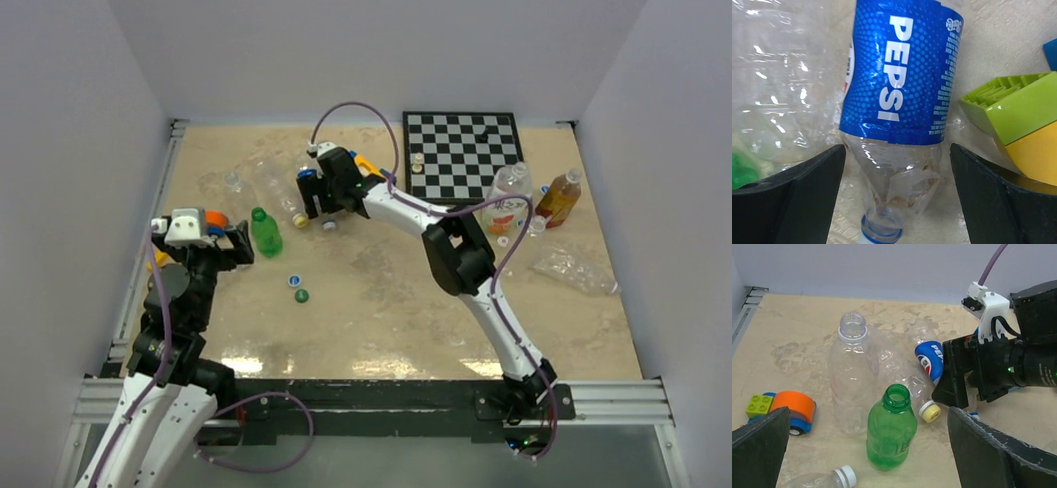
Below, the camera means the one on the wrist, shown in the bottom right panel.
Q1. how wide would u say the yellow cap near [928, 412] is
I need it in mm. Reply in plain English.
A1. I'd say 32 mm.

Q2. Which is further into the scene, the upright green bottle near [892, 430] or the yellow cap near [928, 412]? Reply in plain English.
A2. The yellow cap, it's more distant.

